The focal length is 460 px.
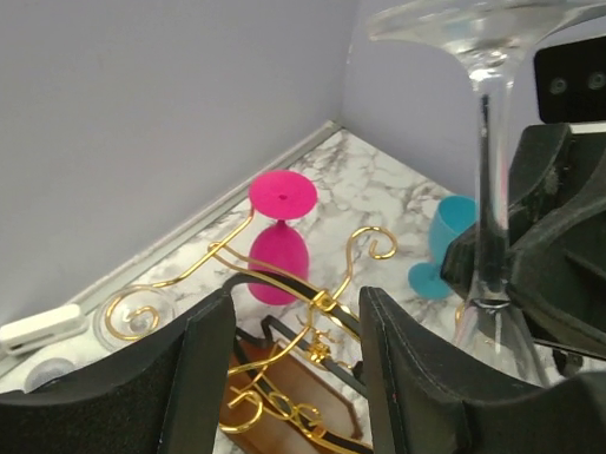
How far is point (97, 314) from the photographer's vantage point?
682 millimetres

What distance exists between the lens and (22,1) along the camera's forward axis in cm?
43.4

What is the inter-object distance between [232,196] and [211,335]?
76.6 cm

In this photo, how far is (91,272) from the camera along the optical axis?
27.91 inches

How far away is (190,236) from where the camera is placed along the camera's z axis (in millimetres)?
797

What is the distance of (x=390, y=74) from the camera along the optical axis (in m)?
0.933

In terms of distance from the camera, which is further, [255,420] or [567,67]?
[255,420]

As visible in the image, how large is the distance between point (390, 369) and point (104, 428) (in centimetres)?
5.5

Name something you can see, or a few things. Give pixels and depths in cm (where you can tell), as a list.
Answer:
- pink wine glass (278, 250)
- glass stem (488, 176)
- rack (290, 405): 50.3 cm

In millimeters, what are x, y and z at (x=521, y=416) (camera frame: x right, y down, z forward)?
(20, 17, 41)

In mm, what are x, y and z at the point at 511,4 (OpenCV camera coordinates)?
(45, -48, 99)

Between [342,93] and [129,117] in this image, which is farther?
[342,93]

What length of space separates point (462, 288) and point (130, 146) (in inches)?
22.87

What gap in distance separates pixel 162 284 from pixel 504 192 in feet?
2.166

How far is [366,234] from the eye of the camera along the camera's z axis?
83.8 centimetres

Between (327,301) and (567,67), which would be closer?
(567,67)

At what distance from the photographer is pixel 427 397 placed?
0.207 feet

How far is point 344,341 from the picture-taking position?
693 mm
